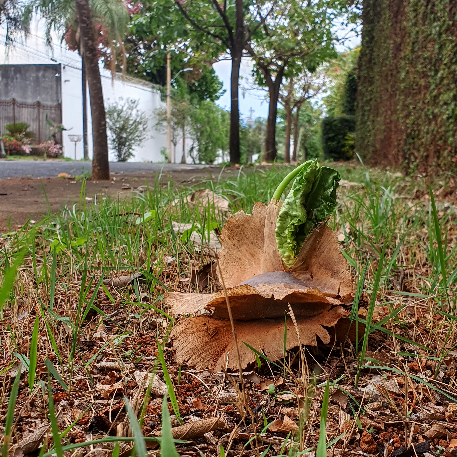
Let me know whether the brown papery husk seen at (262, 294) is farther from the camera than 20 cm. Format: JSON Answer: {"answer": true}
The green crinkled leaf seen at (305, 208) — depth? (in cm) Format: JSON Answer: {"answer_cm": 26.1}
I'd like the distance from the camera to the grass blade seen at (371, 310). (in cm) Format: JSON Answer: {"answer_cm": 25.1}
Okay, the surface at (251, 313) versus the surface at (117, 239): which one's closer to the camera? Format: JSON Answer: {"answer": "surface at (251, 313)"}
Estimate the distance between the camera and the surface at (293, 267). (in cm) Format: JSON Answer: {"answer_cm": 26.2}
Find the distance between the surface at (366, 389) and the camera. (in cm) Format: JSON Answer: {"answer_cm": 25.4}
